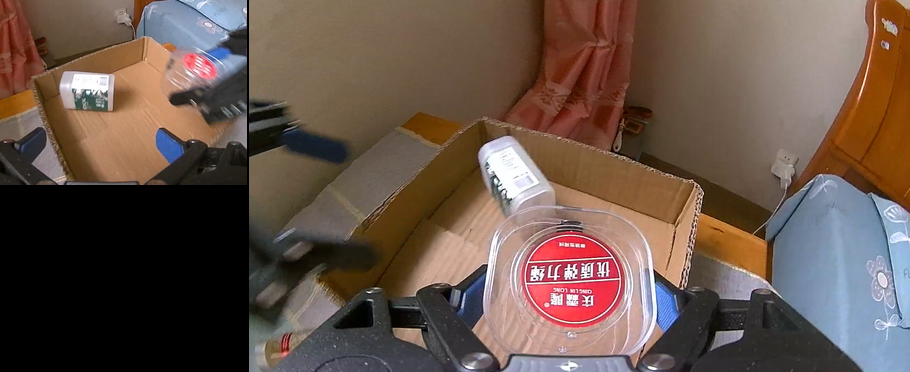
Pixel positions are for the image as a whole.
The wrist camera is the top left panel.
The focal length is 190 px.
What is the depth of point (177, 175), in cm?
6.4
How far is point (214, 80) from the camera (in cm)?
18.5
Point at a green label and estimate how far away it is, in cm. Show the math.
Pixel: (87, 91)
Endpoints: (73, 98), (108, 101)
Size in the image = sqrt((108 - 73)^2 + (101 - 98)^2) = 35 px
Actual size: about 5.5 cm
Distance = focal length * actual size / size in the image = 190 * 5.5 / 35 = 29.9 cm
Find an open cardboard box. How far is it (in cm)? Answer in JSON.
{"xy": [88, 56], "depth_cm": 34.3}
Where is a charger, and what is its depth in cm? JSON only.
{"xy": [124, 17], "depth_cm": 121.2}
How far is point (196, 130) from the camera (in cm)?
28.5
